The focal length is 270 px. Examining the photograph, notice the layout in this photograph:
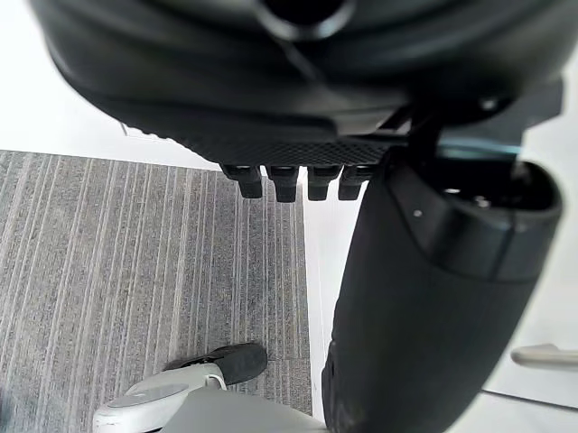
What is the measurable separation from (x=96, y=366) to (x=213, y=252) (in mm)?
298

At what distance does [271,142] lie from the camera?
0.211ft

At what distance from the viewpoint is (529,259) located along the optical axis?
0.045 meters

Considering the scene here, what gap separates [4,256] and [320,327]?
63.5 centimetres

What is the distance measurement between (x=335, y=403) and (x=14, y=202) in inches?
30.01

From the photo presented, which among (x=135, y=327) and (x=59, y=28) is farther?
(x=135, y=327)

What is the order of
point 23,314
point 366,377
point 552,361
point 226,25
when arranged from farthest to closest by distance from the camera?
point 23,314 > point 552,361 > point 366,377 > point 226,25

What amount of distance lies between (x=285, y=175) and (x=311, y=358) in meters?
0.576

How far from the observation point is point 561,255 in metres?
0.152

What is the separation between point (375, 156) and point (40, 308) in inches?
27.25

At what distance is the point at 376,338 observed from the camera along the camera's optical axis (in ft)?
0.211

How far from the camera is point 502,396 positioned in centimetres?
17.9

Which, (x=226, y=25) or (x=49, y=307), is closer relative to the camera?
(x=226, y=25)

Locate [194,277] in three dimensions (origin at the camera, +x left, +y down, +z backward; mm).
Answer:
(235, 103, -594)

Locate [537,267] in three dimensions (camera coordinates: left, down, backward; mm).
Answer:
(-40, 6, -46)

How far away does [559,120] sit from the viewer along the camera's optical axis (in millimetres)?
156

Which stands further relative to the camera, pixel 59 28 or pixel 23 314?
pixel 23 314

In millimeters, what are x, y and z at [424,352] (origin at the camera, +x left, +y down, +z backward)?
(-26, 26, -57)

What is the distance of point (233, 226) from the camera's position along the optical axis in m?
0.653

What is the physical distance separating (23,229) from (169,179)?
0.292m

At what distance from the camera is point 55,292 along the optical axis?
51.9 cm

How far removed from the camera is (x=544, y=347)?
15.5cm

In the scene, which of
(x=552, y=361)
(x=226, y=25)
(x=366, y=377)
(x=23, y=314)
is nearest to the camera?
(x=226, y=25)
